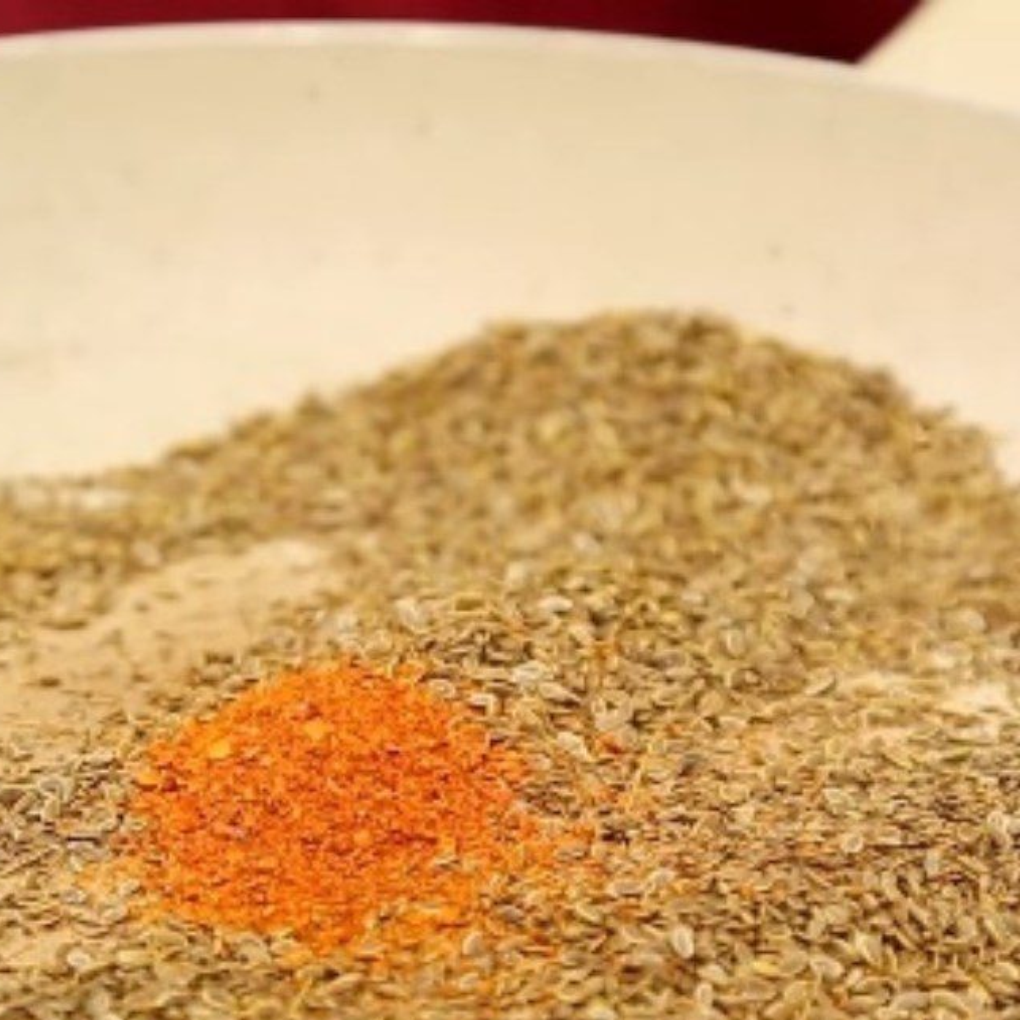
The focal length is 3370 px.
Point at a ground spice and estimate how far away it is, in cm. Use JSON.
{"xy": [329, 811], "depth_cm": 42.3}
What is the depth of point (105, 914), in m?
0.41
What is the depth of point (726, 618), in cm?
48.0
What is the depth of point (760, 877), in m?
0.42
